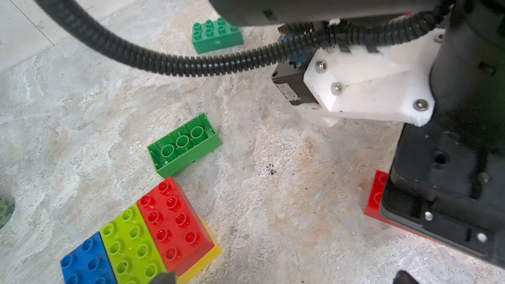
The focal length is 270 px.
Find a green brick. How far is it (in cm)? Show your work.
Position in the image: (194, 140)
Edges: (173, 130), (193, 162)
Size in the image = √((193 - 173)² + (162 - 130)²) = 38 px
True size ≈ 3.8 cm
Distance = focal length × true size / size in the image = 270 × 3.8 / 38 = 27.0 cm
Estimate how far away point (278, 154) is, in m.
0.26
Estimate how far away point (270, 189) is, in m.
0.24
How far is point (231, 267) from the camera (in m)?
0.21
